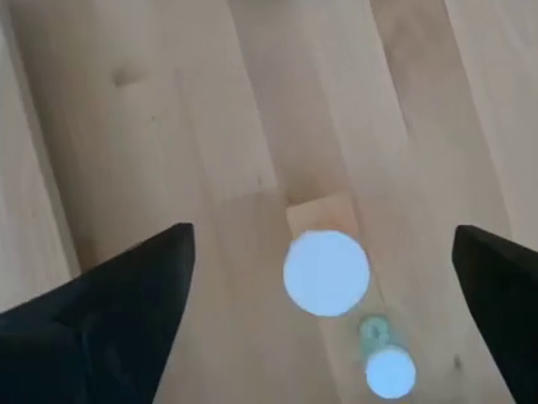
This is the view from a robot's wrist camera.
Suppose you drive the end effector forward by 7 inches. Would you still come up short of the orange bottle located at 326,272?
No.
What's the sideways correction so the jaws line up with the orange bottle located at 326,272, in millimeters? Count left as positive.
-10
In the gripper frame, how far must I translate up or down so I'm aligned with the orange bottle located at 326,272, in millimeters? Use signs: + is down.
70
